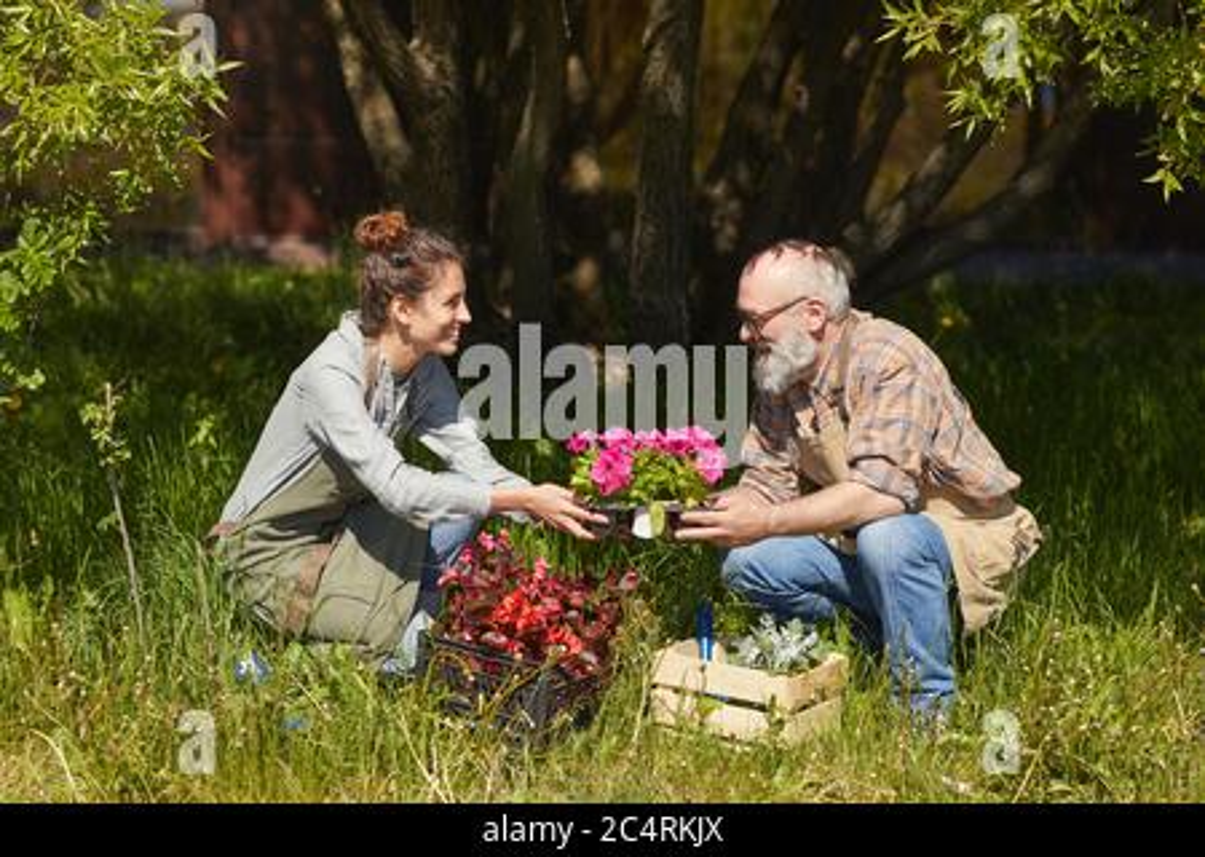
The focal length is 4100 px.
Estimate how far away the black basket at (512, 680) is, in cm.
884.4
